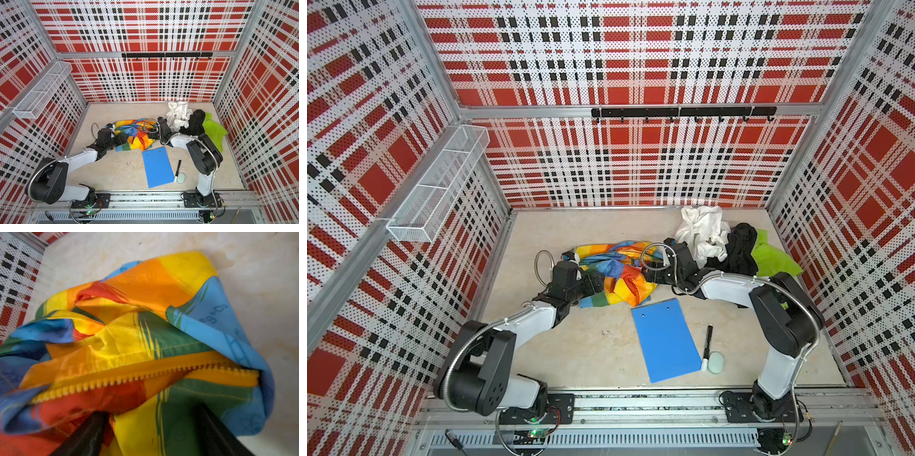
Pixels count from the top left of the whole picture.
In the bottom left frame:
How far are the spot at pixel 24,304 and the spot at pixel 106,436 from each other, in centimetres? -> 67.0 cm
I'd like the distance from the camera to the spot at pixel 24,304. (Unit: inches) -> 20.2 in
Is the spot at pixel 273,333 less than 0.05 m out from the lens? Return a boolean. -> False
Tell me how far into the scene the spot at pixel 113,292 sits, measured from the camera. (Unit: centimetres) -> 12.5 cm
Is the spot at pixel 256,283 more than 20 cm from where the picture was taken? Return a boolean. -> False
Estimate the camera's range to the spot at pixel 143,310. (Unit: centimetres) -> 10.6 cm
